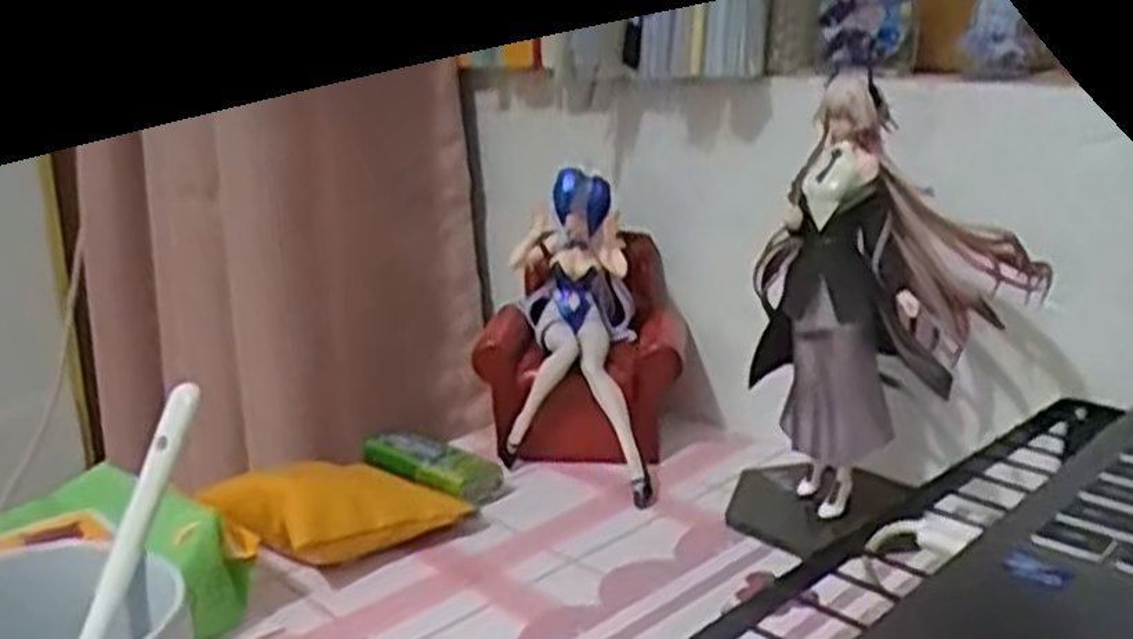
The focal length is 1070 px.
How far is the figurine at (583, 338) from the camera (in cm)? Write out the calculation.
Opposite edges: (603, 176), (635, 505)
Real size ≈ 18.4 cm
Apparent size = sqrt((635 - 603)^2 + (505 - 176)^2) = 331 px
Depth = focal length * real size / apparent size = 1070 * 18.4 / 331 = 59.5 cm
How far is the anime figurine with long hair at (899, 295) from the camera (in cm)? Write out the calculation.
Opposite edges: (1027, 249), (796, 494)
Real size ≈ 15.0 cm
Apparent size = sqrt((1027 - 796)^2 + (494 - 249)^2) = 337 px
Depth = focal length * real size / apparent size = 1070 * 15.0 / 337 = 47.6 cm
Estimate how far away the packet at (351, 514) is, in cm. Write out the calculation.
Opposite edges: (202, 503), (468, 503)
Real size ≈ 12.1 cm
Apparent size = 468 - 202 = 266 px
Depth = focal length * real size / apparent size = 1070 * 12.1 / 266 = 48.7 cm
